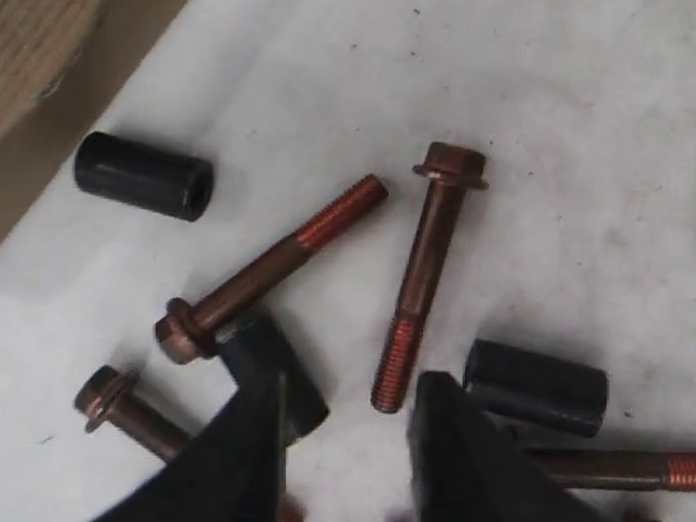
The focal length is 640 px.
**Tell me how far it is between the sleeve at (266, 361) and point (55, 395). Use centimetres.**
7.0 centimetres.

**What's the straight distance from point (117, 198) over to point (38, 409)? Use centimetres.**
7.0 centimetres.

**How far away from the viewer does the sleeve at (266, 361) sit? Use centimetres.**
16.7 centimetres.

